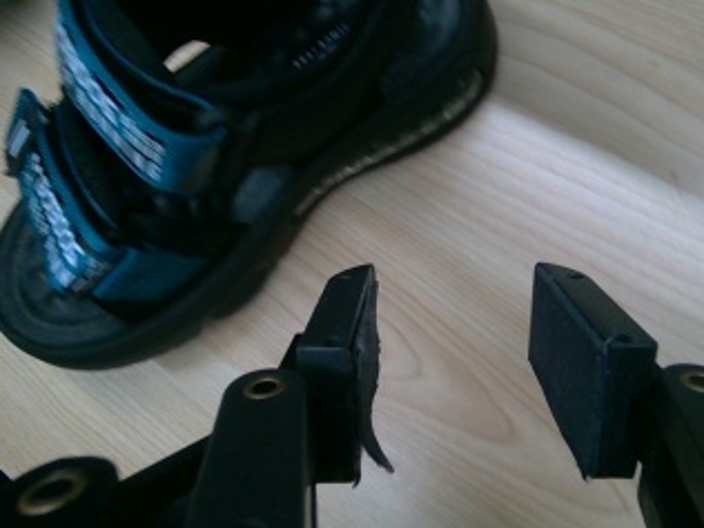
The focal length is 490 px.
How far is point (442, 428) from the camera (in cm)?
16.1
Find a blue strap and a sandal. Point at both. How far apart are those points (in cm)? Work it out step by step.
Blue strap: at (99, 268), depth: about 12.3 cm
Sandal: at (179, 161), depth: about 10.4 cm
Offset across the image: about 3.8 cm
Depth offset = 12.3 - 10.4 = 1.9 cm
Total distance = sqrt(offset across the image^2 + depth offset^2) = sqrt(3.8^2 + 1.9^2) = 4.2 cm
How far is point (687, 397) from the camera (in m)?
0.065
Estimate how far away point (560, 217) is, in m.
0.168
